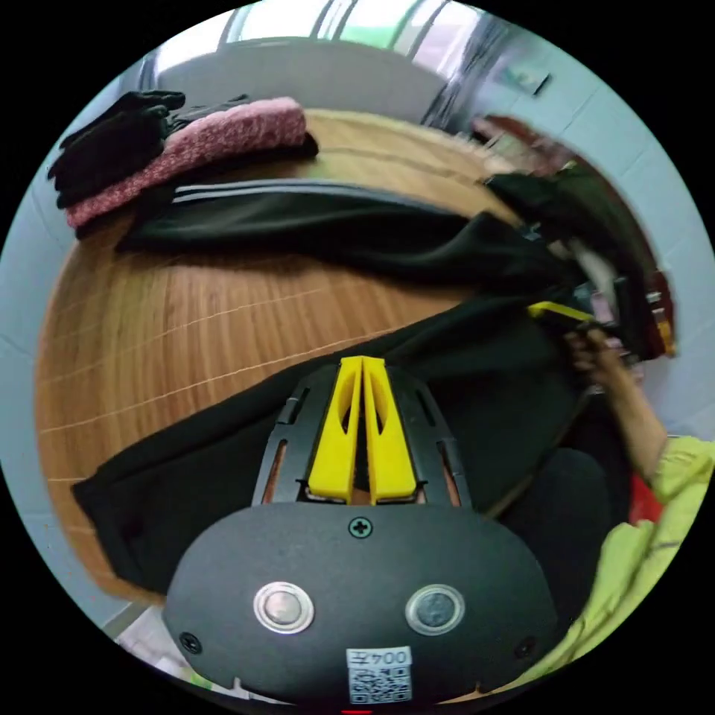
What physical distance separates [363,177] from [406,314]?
0.414 metres

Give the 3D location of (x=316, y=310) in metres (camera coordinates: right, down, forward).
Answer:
(-0.056, -0.070, 0.266)

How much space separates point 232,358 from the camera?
222 millimetres

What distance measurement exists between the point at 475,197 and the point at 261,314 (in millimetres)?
846

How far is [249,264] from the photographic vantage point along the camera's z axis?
262 mm

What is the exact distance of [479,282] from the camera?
351 millimetres

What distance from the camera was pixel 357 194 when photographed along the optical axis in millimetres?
344

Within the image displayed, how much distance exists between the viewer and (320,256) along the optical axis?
11.60 inches

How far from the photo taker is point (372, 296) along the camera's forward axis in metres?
0.295

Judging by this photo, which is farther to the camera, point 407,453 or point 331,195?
point 331,195

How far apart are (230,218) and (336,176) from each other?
291 millimetres

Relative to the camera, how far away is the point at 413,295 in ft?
1.033

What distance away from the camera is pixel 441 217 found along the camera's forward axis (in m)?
0.369

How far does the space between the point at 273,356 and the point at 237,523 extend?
0.692 ft

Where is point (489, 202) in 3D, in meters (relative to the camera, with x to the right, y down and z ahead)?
(0.527, -0.655, 0.596)

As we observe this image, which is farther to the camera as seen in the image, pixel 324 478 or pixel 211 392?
pixel 211 392

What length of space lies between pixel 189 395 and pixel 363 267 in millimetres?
297

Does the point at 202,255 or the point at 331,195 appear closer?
the point at 202,255

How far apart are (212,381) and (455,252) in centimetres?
42.2

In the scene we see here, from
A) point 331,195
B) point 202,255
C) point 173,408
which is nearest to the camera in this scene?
point 173,408

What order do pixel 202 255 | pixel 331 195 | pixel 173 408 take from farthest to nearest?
pixel 331 195, pixel 202 255, pixel 173 408

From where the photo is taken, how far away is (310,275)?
0.281m

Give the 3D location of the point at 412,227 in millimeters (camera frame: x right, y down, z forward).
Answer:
(100, -254, 335)
